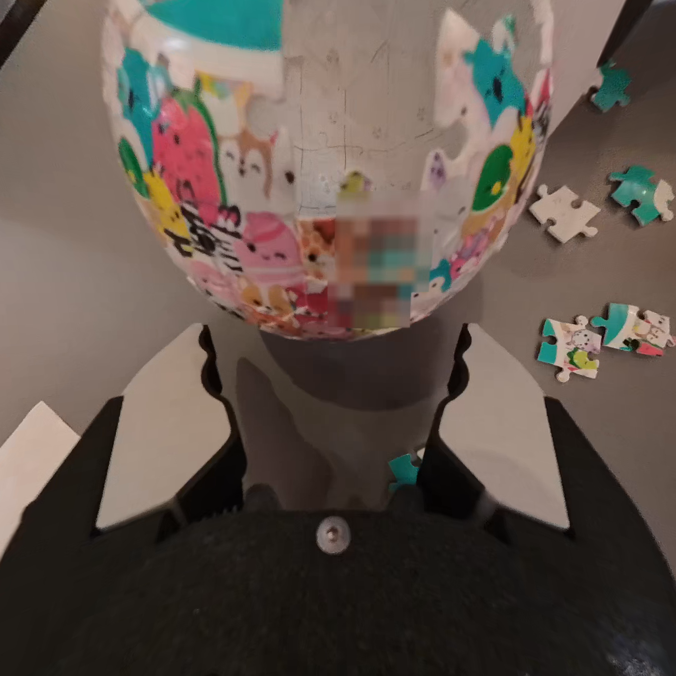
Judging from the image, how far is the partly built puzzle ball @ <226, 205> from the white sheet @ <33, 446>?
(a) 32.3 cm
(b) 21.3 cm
b
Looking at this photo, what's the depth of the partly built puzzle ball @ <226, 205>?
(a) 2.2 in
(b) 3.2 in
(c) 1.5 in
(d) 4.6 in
a
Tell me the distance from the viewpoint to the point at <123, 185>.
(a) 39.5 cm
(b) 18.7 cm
b
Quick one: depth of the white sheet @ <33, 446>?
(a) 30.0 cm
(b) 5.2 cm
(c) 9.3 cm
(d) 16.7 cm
d
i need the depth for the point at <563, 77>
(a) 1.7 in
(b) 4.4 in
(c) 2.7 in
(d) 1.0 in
b
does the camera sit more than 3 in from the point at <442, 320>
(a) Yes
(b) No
a
